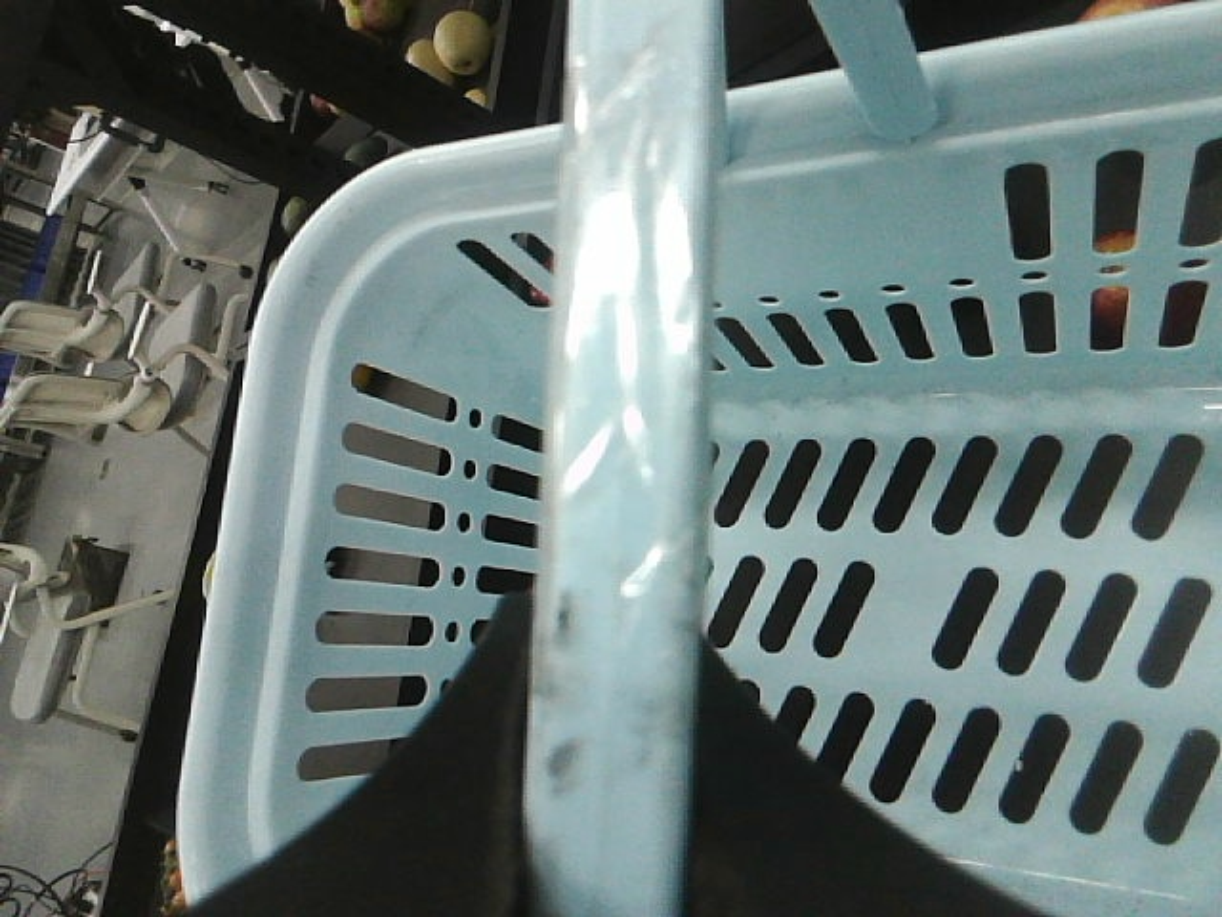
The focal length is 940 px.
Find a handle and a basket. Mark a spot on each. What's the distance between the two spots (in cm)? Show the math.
Handle: pixel (631, 383), depth ≈ 8.1 cm
Basket: pixel (308, 344), depth ≈ 23.8 cm
Difference across the image ≈ 7.5 cm
Depth difference = 23.8 - 8.1 = 15.7 cm
Straight-line distance = sqrt(difference across the image^2 + depth difference^2) = sqrt(7.5^2 + 15.7^2) = 17.4 cm
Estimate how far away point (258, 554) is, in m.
0.232
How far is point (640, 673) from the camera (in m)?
0.075
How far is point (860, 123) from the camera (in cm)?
18.1
